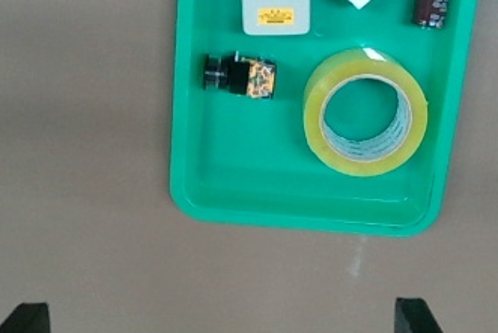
Input: After flipping this image so top swaps with bottom, is the tape on the left or right?
Output: right
Input: Turned upside down, would this picture show the tape on the gripper's left?
Output: yes
